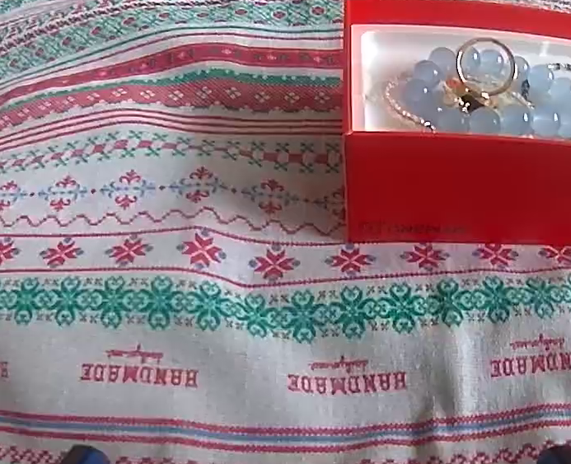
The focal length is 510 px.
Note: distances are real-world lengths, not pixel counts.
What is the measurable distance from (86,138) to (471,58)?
0.573 ft

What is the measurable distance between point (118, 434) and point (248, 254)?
0.277 feet

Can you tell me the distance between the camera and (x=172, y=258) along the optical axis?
0.610 feet

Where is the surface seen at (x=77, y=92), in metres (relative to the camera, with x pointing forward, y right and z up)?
(0.255, -0.113, 0.079)

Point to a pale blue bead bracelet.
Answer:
(514,107)

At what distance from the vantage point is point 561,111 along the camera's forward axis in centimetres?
17.2

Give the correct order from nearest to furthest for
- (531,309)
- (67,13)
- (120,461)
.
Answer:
(120,461) < (531,309) < (67,13)

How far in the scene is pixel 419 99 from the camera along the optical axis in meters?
0.185

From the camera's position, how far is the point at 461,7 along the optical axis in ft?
0.670

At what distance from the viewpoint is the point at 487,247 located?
19.3 centimetres

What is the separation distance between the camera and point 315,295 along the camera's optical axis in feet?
0.604

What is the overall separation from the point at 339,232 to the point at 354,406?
0.240 ft

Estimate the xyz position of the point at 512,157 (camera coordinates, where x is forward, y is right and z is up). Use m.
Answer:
(0.155, 0.073, 0.026)

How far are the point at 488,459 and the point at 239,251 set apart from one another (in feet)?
0.392

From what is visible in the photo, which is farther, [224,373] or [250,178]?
[250,178]

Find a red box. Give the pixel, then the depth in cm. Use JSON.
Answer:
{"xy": [538, 201], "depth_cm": 17.0}

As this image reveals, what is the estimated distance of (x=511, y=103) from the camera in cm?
18.3

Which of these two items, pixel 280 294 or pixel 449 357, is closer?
pixel 449 357

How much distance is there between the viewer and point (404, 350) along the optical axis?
0.168m
